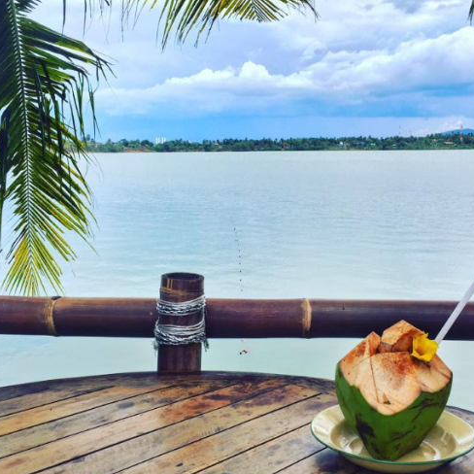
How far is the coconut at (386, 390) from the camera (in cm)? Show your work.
Edges: (359, 342), (426, 436)
Physical size ≈ 16.1 cm
Size in pixels = √((426 − 359)² + (436 − 342)²) = 115 px
Focal length ≈ 620 px
Depth = focal length × physical size ÷ size in pixels = 620 × 16.1 ÷ 115 = 86.8 cm
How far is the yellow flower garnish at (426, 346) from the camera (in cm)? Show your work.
Edges: (412, 341), (436, 353)
Physical size ≈ 3.7 cm
Size in pixels = √((436 − 412)² + (353 − 341)²) = 27 px
Depth = focal length × physical size ÷ size in pixels = 620 × 3.7 ÷ 27 = 85.0 cm
